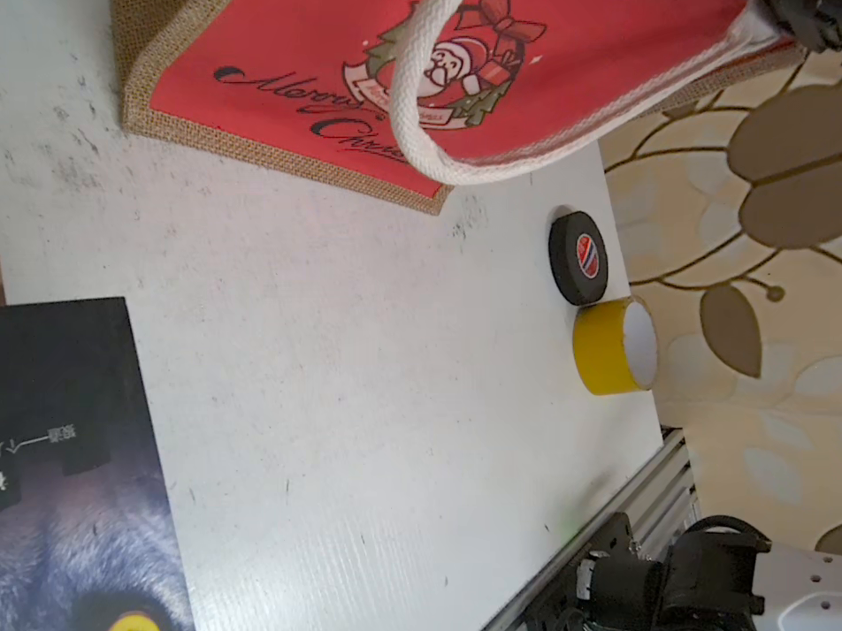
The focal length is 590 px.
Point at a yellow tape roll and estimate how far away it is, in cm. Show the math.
Location: (616, 351)
Edge pixels: (574, 353), (656, 340)
Size in the image = sqrt((656 - 574)^2 + (353 - 340)^2) = 83 px
Actual size: about 8.7 cm
Depth = focal length * actual size / size in the image = 590 * 8.7 / 83 = 61.8 cm
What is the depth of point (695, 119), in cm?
67.1
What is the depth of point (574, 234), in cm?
58.2
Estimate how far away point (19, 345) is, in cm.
16.8
